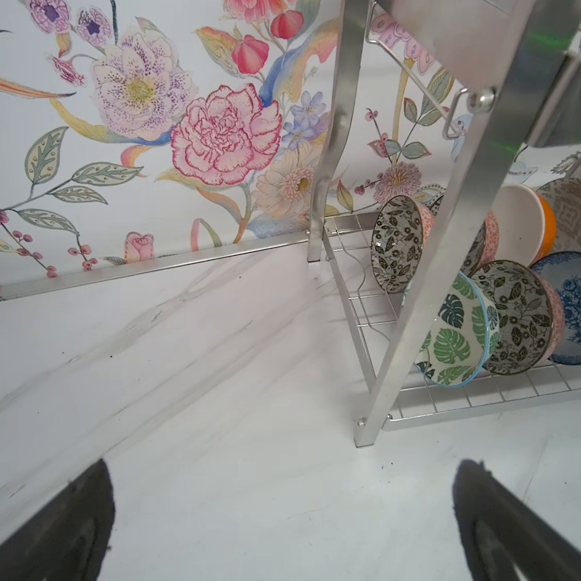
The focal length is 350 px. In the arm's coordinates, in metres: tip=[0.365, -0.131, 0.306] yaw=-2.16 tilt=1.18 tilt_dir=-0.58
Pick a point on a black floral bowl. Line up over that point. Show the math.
Black floral bowl: pixel (515, 315)
Where the gripper would land: (287, 569)
Error right in the image ≈ 0.238 m
Error up in the image ≈ 0.191 m
Image right, in the arm's axes = (cos(yaw), sin(yaw)) = (cos(-2.16), sin(-2.16)) = (-0.556, -0.831)
Image up, in the arm's axes = (-sin(yaw), cos(yaw)) = (0.831, -0.556)
Move = error right × image right + error up × image up = 0.238 × (-0.556, -0.831) + 0.191 × (0.831, -0.556) = (0.026, -0.304) m
Goal = tip + move = (0.365, -0.131) + (0.026, -0.304) = (0.391, -0.435) m
Distance to move = √(0.026² + (-0.304)²) = 0.305 m
Lined up before moving (within 0.02 m)? 0.305 ≥ 0.02, so no
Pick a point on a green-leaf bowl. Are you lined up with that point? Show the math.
Green-leaf bowl: pixel (458, 329)
Where the gripper would land: (287, 569)
Error right in the image ≈ 0.183 m
Error up in the image ≈ 0.185 m
Image right, in the arm's axes = (cos(yaw), sin(yaw)) = (cos(-2.16), sin(-2.16)) = (-0.556, -0.831)
Image up, in the arm's axes = (-sin(yaw), cos(yaw)) = (0.831, -0.556)
Move = error right × image right + error up × image up = 0.183 × (-0.556, -0.831) + 0.185 × (0.831, -0.556) = (0.052, -0.255) m
Goal = tip + move = (0.365, -0.131) + (0.052, -0.255) = (0.417, -0.386) m
Distance to move = √(0.052² + (-0.255)²) = 0.260 m
Lined up (within 0.02 m)? 0.260 ≥ 0.02, so no
